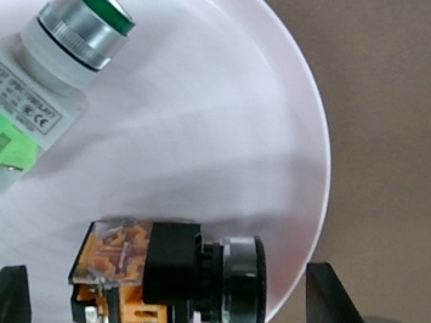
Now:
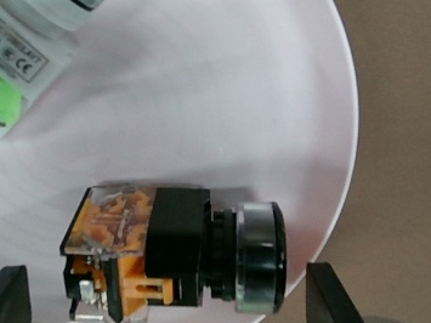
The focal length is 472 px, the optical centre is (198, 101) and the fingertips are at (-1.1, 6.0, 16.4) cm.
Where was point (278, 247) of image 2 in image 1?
[259, 277]
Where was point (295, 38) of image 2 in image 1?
[275, 91]
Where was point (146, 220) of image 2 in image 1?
[144, 252]
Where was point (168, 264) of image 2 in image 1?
[163, 292]
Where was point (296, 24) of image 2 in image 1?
[276, 80]
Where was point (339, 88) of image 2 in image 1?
[313, 133]
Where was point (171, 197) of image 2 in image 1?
[166, 231]
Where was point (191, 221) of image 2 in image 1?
[183, 254]
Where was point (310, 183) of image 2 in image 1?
[290, 216]
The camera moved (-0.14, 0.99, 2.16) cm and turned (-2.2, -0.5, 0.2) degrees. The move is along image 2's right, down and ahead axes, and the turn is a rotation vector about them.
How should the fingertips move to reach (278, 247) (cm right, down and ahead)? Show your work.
In image 1: (259, 277)
Lens distortion: small
Without the rotation = (259, 277) rotated by (2.2, 0.5, -0.2) degrees = (263, 257)
Shift in x = 263 - 278 = -15 px
Pixels from centre = 263 - 198 = 65 px
Depth = (focal length * move right - pixels from centre * move ahead) / shift = (472 * (-0.14) - 65 * 2.16) / (-15) = (-66.08 - 140.4) / (-15) = -206.48 / (-15) = 13.8 cm
Right of the camera = (x - centre x) * depth / focal length = (278 - 198) * 13.8 / 472 = 2.3 cm
Down from the camera = (y - centre y) * depth / focal length = (247 - 101) * 13.8 / 472 = 4.3 cm
From the fingertips = (right, down, depth) - fingertips = (2.3, 4.3, 13.8) - (-1.1, 6.0, 16.4) = (3.4, -1.7, -2.6) cm
Between the fingers? no
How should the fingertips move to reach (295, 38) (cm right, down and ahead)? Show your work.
In image 1: (275, 91)
Lens distortion: small
Without the rotation = (275, 91) rotated by (2.2, 0.5, -0.2) degrees = (279, 73)
Shift in y = 73 - 38 = 35 px
Pixels from centre = 73 - 101 = -28 px
Depth = (focal length * move down - pixels from centre * move ahead) / shift = (472 * 0.99 - (-28) * 2.16) / 35 = (467.28 - (-60.48)) / 35 = 527.76 / 35 = 15.1 cm
Right of the camera = (x - centre x) * depth / focal length = (295 - 198) * 15.1 / 472 = 3.1 cm
Down from the camera = (y - centre y) * depth / focal length = (38 - 101) * 15.1 / 472 = -2.0 cm
From the fingertips = (right, down, depth) - fingertips = (3.1, -2.0, 15.1) - (-1.1, 6.0, 16.4) = (4.2, -8.0, -1.3) cm
Between the fingers? no
